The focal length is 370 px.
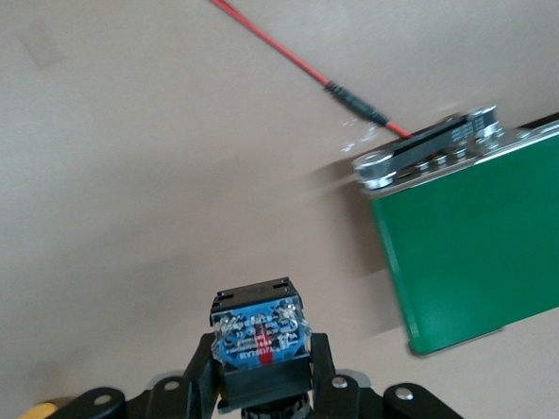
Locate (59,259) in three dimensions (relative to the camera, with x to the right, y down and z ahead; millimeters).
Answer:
(-193, 43, 321)

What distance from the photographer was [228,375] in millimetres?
125

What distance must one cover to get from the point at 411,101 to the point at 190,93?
18.2 centimetres

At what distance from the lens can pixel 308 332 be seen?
0.14 meters

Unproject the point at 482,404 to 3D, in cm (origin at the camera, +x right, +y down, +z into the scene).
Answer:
(24.2, 23.3, 42.4)

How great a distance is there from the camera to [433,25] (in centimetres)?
29.0

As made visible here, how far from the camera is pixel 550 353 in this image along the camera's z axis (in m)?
0.41

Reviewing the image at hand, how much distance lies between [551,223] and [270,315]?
258 millimetres

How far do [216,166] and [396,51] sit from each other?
0.17m

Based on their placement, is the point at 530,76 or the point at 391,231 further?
the point at 530,76

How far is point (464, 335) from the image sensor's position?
0.984 ft

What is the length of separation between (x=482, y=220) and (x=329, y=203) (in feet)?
0.41

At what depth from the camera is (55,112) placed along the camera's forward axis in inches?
11.25

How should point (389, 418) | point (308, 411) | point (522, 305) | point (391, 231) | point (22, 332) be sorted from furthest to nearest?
1. point (22, 332)
2. point (522, 305)
3. point (391, 231)
4. point (308, 411)
5. point (389, 418)

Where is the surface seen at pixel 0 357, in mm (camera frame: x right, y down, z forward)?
(-261, 139, 345)

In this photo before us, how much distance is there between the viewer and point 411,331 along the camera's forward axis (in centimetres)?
30.0

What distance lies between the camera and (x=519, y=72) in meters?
0.31

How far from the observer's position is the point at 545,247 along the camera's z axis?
11.05 inches

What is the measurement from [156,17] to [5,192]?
0.609 feet

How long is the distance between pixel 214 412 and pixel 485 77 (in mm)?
420

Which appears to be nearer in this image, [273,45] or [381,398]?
[381,398]

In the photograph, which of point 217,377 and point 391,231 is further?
point 391,231

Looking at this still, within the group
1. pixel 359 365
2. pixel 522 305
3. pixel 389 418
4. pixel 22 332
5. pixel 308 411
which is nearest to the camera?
pixel 389 418
